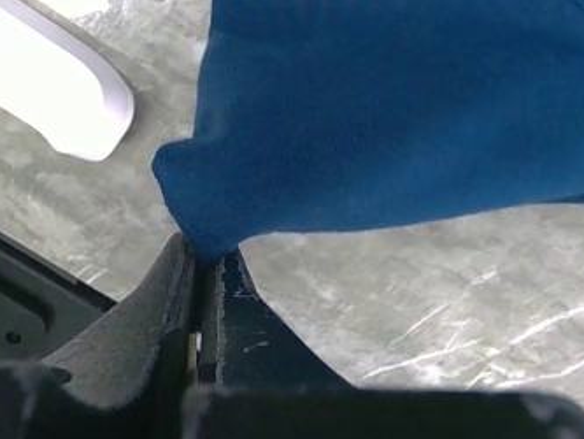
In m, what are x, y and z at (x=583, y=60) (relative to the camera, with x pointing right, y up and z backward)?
(0.098, 0.054, -0.237)

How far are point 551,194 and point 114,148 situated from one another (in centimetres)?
16.0

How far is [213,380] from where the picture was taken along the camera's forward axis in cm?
7.9

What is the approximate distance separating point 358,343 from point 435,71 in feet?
0.417

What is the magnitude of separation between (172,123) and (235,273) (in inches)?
5.54

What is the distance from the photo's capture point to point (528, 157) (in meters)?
0.238

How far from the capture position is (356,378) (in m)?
0.308

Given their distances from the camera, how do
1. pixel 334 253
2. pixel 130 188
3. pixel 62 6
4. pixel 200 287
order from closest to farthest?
pixel 200 287, pixel 62 6, pixel 130 188, pixel 334 253

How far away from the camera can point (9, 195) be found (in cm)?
25.4

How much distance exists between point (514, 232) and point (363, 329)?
0.073m

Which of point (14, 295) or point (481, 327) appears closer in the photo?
point (14, 295)

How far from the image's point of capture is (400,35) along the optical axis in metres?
0.225

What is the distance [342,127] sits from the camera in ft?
0.688

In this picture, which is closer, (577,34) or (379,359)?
(577,34)

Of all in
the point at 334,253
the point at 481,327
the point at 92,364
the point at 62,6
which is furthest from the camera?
the point at 481,327

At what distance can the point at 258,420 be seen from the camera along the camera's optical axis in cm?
3.3

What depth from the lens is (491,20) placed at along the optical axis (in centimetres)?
22.9

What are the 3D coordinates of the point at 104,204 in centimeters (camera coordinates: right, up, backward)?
(-7.2, 0.6, -26.0)

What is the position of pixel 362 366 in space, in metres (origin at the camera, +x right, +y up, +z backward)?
(0.030, -0.063, -0.306)

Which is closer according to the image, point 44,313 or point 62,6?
point 62,6

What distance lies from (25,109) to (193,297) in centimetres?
14.1

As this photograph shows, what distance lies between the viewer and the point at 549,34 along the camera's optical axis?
0.233 meters

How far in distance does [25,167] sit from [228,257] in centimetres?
15.1
